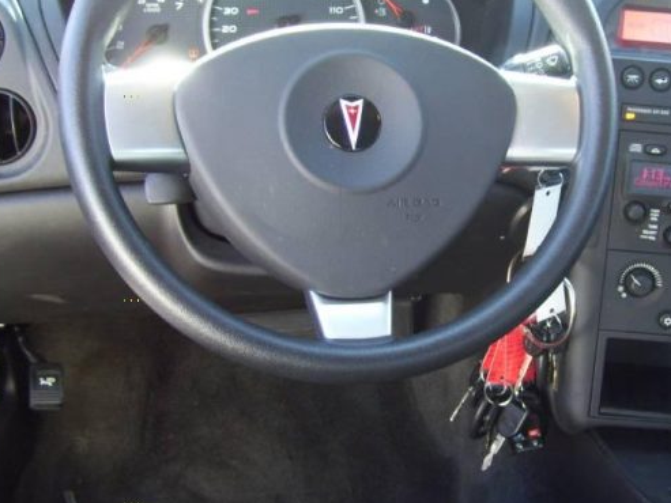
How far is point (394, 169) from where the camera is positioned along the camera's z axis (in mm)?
1093

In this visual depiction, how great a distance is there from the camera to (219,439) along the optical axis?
218 cm

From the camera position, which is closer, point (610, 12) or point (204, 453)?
point (610, 12)

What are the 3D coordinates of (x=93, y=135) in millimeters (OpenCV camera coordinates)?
(-233, -112, 1035)

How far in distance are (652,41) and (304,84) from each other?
709mm

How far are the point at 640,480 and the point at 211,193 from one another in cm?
88

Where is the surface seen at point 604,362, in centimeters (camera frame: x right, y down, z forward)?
(42, 17, 165)

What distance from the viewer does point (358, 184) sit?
108 cm

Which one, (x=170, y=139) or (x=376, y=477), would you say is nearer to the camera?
(x=170, y=139)

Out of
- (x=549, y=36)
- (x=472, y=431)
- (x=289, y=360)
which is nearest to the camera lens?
(x=289, y=360)

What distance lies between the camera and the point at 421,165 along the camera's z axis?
1102 millimetres

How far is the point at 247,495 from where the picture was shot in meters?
2.13

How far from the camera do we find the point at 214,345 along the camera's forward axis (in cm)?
103

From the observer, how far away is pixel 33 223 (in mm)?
1517

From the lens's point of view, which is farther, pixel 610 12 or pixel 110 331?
pixel 110 331

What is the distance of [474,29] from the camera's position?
5.31ft

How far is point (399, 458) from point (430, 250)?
3.70 feet

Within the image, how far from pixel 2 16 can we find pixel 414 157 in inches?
25.4

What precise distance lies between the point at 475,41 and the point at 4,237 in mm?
752

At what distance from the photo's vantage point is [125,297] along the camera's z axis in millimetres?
1678

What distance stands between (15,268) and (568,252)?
864mm

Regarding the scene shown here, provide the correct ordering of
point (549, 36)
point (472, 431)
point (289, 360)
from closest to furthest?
point (289, 360)
point (549, 36)
point (472, 431)

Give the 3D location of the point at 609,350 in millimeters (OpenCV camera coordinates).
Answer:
(428, 155, 1641)
